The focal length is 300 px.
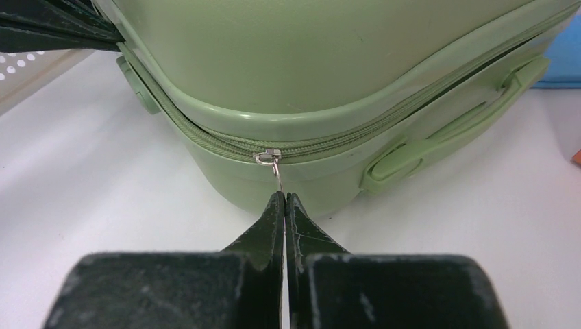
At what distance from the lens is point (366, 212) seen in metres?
0.266

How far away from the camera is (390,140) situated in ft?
0.623

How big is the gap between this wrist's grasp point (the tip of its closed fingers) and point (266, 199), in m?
0.056

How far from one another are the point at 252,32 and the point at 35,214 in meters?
0.298

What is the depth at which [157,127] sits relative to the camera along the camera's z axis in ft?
1.134

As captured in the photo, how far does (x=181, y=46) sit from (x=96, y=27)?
146 millimetres

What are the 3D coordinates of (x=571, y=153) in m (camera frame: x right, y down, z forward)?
(0.282, -0.012, 0.293)

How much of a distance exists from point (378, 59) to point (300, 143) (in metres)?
0.053

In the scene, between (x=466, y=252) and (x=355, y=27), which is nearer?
(x=355, y=27)

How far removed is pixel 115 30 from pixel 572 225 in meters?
0.410

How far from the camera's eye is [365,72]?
5.13 inches

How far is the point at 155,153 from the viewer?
321 mm

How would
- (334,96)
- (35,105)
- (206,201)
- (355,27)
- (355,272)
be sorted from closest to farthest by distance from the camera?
1. (355,272)
2. (355,27)
3. (334,96)
4. (206,201)
5. (35,105)

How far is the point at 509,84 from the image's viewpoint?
10.08 inches

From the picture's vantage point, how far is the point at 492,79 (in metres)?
0.237

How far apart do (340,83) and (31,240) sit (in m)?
0.304

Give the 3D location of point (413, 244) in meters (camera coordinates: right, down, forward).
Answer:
(0.103, 0.065, 0.245)

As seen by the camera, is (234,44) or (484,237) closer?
(234,44)

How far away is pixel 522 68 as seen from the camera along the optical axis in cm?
25.4

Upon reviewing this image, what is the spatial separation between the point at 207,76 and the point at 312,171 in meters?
0.074

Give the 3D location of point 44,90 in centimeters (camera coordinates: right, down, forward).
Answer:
(-33.3, -10.3, 40.0)

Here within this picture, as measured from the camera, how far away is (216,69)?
0.428ft

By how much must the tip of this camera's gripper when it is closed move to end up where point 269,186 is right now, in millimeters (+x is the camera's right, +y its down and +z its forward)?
(-11, -3, 37)

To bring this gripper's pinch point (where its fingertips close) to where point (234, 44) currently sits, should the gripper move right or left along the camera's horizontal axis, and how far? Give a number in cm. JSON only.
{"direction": "left", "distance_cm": 2.0}

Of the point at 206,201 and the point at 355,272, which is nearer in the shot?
the point at 355,272

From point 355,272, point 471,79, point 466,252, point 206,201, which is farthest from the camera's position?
point 206,201

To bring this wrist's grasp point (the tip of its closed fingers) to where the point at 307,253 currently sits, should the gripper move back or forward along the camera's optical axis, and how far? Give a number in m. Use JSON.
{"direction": "back", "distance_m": 0.074}
